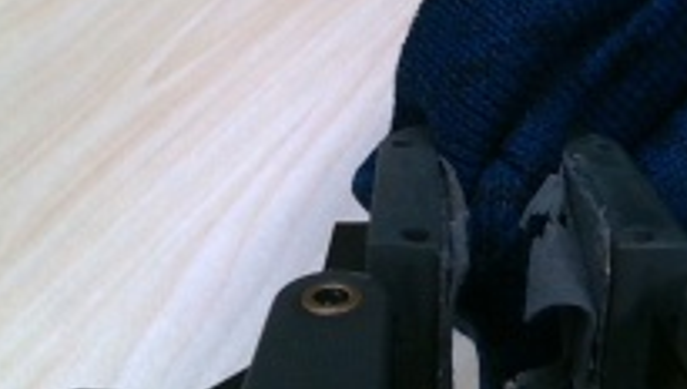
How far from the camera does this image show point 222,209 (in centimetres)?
24.5

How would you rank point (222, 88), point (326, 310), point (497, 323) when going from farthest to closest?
point (222, 88), point (497, 323), point (326, 310)

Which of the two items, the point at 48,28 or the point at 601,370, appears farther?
the point at 48,28

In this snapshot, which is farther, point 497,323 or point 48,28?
point 48,28

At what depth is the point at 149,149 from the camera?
0.849 ft

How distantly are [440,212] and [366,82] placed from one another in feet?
0.62

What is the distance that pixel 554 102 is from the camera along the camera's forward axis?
0.296 ft

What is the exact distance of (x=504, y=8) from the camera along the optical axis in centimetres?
8.5

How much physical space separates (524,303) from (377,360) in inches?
1.42

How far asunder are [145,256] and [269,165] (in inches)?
1.91

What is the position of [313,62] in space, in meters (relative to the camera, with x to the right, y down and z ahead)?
(-0.010, -0.049, 0.270)

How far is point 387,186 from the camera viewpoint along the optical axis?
86mm

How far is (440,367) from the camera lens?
0.263 feet

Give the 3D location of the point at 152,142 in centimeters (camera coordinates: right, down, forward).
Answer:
(-6.5, -1.8, 26.0)

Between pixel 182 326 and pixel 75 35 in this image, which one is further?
pixel 75 35

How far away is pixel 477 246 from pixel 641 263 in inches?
1.02

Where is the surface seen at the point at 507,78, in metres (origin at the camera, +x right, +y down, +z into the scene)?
(0.020, -0.014, 0.087)

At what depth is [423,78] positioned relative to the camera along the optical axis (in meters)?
0.09

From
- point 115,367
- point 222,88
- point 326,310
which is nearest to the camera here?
point 326,310

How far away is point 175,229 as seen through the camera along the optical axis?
0.24m

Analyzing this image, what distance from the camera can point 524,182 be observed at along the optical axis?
3.60 inches

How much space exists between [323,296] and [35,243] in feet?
0.65

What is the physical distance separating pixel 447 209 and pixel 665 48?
1.46 inches
